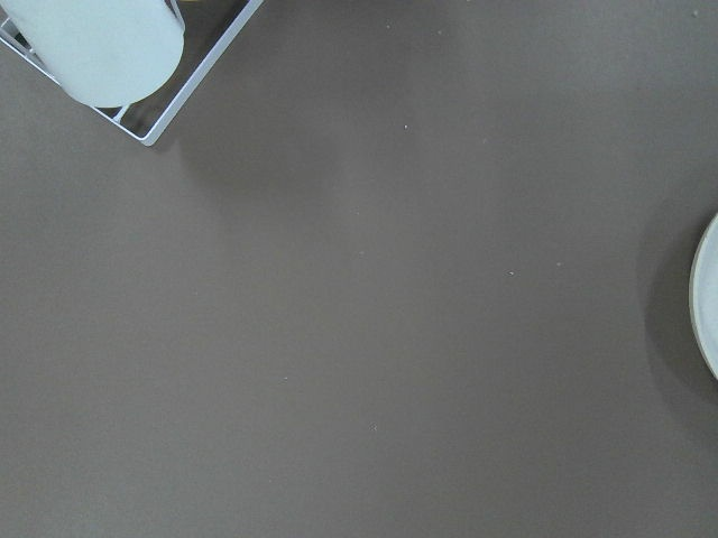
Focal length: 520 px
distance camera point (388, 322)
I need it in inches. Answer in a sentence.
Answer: Relative to the camera, point (388, 322) sits at a depth of 14.8in.
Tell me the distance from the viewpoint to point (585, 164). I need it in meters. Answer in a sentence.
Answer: Point (585, 164) is at a depth of 0.392m.
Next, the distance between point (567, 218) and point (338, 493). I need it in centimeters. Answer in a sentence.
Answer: The segment joining point (567, 218) and point (338, 493) has a length of 26.1cm.
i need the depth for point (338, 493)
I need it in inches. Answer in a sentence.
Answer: Relative to the camera, point (338, 493) sits at a depth of 14.5in.
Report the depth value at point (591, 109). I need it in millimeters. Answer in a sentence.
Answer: Point (591, 109) sits 395mm from the camera.
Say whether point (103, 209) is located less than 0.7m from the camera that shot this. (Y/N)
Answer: Y
